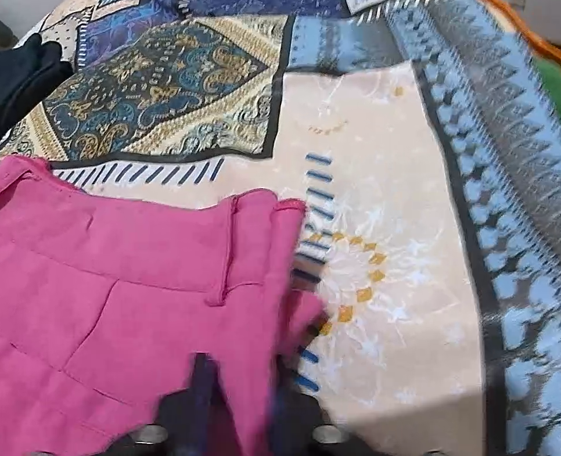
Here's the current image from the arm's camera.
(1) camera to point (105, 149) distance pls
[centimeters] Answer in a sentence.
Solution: Point (105, 149) has a depth from the camera of 21.4 cm.
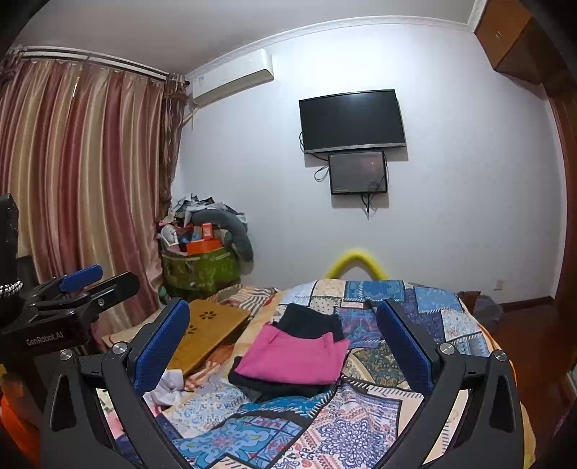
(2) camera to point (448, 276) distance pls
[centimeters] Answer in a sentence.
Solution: Point (448, 276) has a depth from the camera of 130.1 cm.
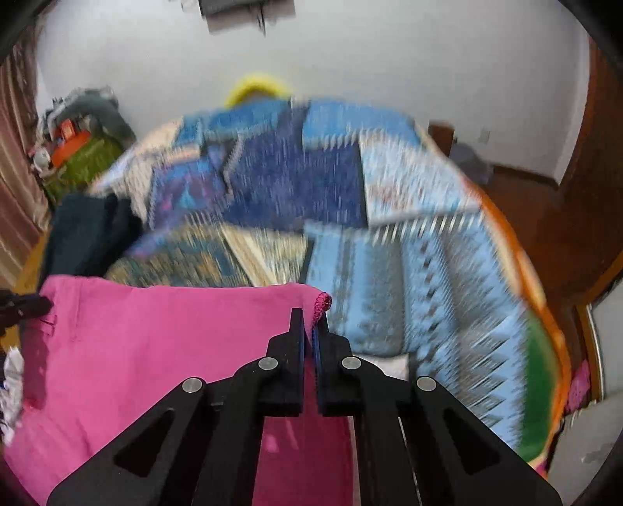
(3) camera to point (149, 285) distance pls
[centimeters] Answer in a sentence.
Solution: Point (149, 285) has a depth from the camera of 19.8 cm.
